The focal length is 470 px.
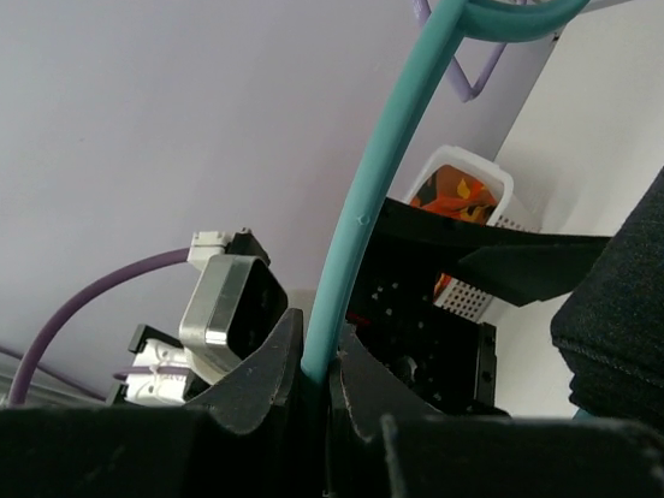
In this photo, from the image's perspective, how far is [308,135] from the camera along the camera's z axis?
840mm

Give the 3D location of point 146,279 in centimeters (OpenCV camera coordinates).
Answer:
(-33.4, 5.5, 84.0)

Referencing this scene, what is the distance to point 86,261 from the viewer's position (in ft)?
2.653

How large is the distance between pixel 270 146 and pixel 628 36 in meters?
0.567

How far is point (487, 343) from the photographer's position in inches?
9.69

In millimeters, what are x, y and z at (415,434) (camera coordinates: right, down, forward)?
(6, 13, 33)

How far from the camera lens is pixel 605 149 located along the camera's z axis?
2.049 feet

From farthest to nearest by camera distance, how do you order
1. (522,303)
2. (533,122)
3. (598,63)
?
(533,122) > (598,63) > (522,303)

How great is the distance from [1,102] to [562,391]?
2.895 feet

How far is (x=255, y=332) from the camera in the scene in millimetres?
192

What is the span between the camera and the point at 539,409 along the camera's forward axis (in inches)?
21.91

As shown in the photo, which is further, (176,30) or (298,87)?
(298,87)

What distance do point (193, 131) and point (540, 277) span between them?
693mm

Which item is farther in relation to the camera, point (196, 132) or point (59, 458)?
point (196, 132)

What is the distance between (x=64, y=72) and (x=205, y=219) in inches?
12.38

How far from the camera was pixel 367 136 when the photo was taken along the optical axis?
0.865 m

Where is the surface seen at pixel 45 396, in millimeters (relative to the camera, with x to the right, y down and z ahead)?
(-522, 268, 841)

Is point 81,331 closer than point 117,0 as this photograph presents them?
No

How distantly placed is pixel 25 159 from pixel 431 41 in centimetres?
83.7

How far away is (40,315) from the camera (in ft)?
2.679

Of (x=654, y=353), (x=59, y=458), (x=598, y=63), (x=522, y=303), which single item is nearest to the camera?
(x=59, y=458)

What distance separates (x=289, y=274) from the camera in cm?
90.3

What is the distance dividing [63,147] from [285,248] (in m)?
0.408
